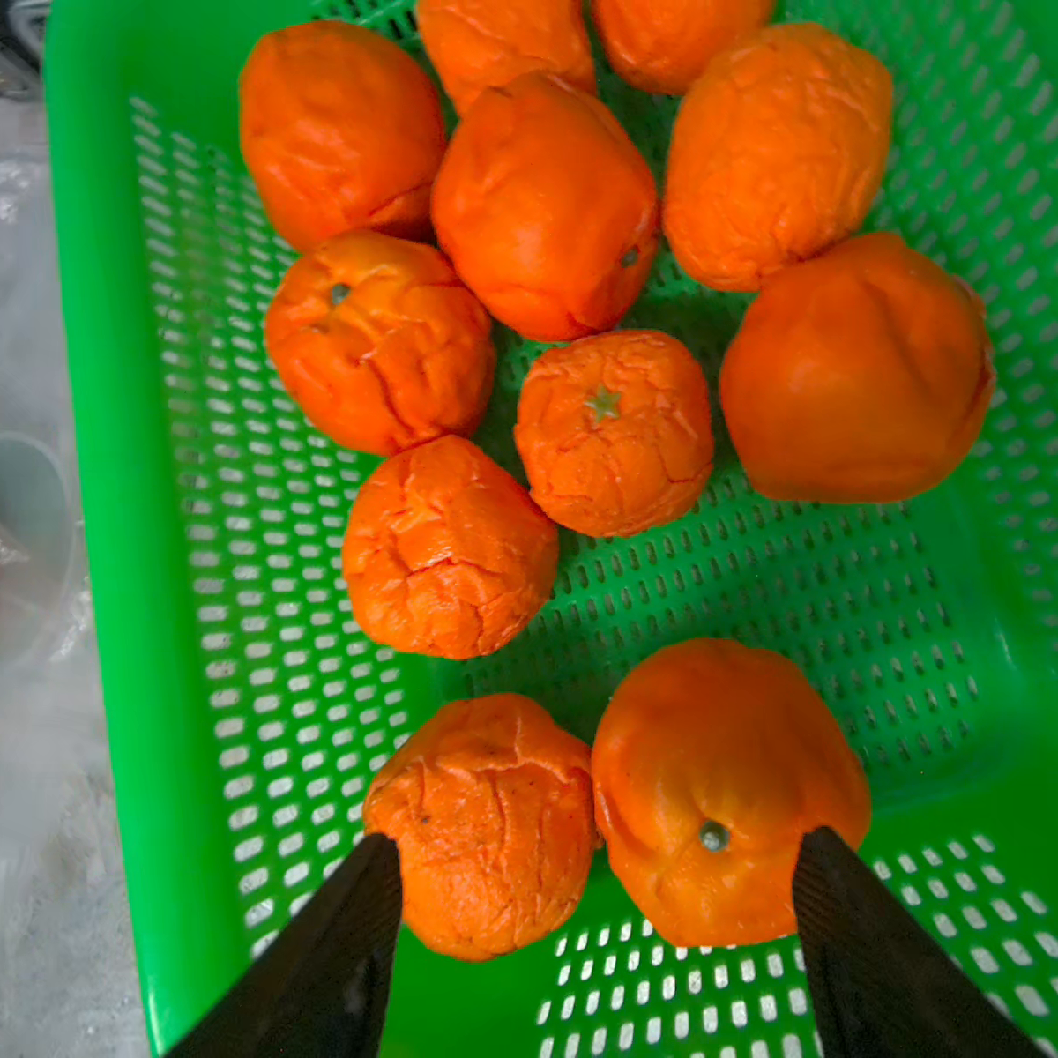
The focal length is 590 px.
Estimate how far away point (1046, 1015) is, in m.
0.129
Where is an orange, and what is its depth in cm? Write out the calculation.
Position in the image: (782, 126)
Edges: (673, 138), (882, 180)
Span in the image = sqrt((882 - 673)**2 + (180 - 138)**2) = 213 px
True span ~ 5.9 cm
Depth = focal length * true span / span in the image = 590 * 5.9 / 213 = 16.3 cm
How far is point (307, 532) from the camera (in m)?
0.192
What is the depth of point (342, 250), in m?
0.180
